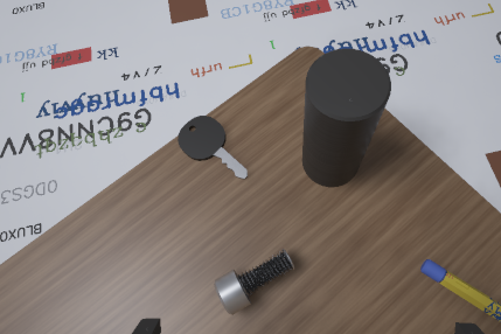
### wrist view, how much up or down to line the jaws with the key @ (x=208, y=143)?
4 cm up

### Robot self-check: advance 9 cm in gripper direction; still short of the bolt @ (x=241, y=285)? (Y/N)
N

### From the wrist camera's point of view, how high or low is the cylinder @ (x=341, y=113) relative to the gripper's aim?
7 cm up

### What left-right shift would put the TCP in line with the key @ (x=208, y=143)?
5 cm left

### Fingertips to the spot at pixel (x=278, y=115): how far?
14 cm

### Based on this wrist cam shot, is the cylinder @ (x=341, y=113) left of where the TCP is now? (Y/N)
N

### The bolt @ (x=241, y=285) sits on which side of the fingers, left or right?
left

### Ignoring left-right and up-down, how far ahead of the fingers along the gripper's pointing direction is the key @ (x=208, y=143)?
11 cm

